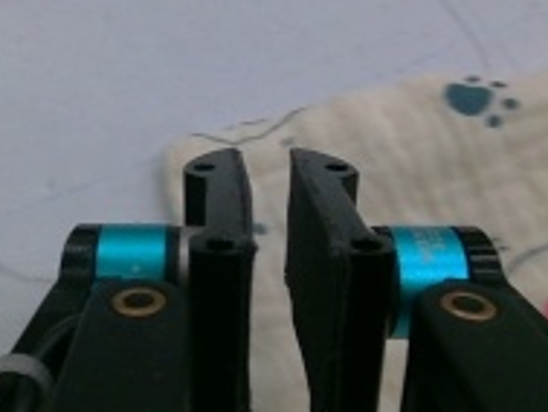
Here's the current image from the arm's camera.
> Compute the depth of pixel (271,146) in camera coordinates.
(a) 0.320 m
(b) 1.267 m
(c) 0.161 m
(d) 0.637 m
(c) 0.161 m
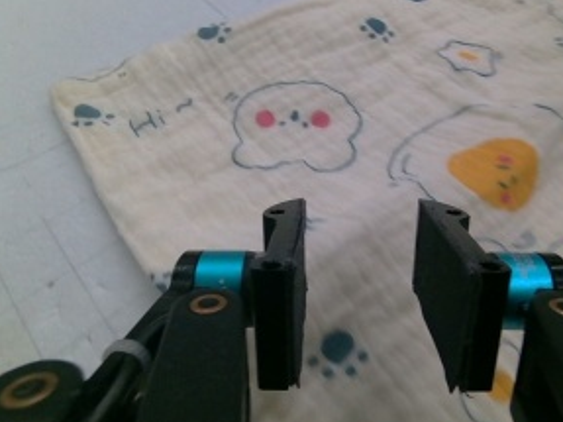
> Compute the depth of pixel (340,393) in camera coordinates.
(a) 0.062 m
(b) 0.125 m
(b) 0.125 m
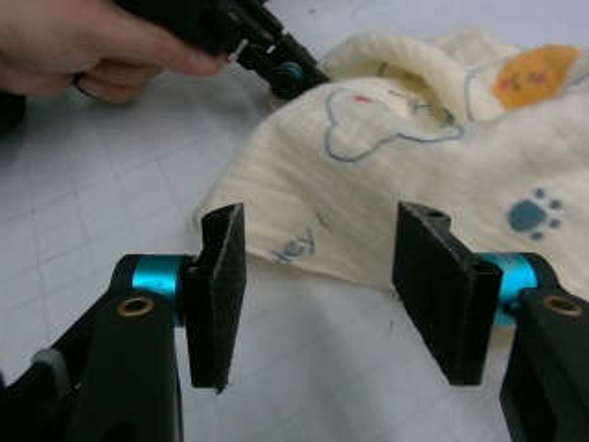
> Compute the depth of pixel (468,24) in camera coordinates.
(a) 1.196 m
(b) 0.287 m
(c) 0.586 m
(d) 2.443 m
(b) 0.287 m
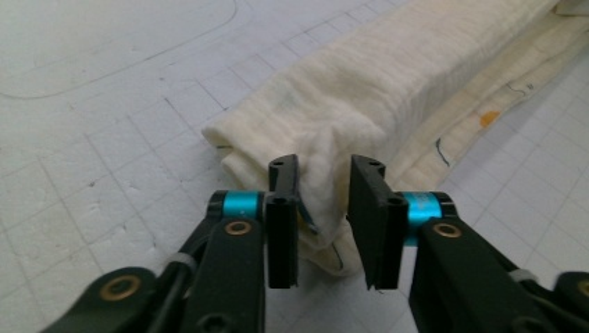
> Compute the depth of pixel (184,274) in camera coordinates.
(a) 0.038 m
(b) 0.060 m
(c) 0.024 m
(b) 0.060 m
